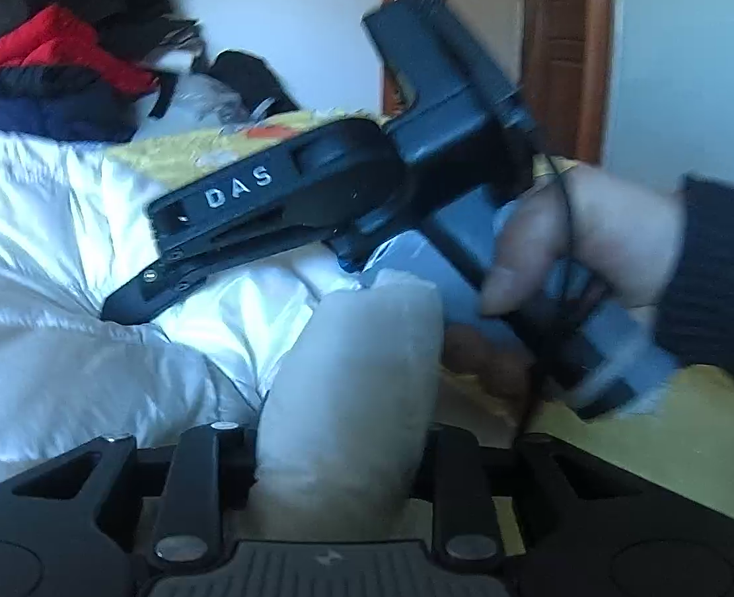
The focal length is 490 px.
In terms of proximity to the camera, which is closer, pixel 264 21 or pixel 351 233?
pixel 351 233

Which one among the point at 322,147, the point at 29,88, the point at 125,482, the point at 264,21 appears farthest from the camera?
the point at 264,21

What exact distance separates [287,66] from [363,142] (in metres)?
2.074

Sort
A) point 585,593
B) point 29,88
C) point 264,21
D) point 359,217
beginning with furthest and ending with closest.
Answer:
point 264,21
point 29,88
point 359,217
point 585,593

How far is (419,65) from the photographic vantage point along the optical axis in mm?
165

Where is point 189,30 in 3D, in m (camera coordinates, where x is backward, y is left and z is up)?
(-1.652, 0.681, 1.052)

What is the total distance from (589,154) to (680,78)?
1.121 ft

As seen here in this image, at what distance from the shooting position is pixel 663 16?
86.9 centimetres

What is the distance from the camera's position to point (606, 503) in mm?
69

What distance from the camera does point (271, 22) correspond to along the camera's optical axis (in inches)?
72.78

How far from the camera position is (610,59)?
1.073 meters

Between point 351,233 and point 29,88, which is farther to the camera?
point 29,88

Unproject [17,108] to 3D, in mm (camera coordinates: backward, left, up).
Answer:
(-1127, 1032, 568)

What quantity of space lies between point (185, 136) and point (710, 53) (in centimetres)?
106.0

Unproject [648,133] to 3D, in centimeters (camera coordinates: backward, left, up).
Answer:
(-100.4, -68.4, 38.6)

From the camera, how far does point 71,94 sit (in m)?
1.201

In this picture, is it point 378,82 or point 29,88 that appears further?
point 378,82

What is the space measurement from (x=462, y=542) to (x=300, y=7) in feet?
7.258

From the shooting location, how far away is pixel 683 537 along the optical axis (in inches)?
2.22

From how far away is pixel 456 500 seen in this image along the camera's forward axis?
75 mm

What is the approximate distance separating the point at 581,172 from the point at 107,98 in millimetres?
1552

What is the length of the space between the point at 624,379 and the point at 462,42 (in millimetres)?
136

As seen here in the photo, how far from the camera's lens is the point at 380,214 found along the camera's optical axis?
176 millimetres
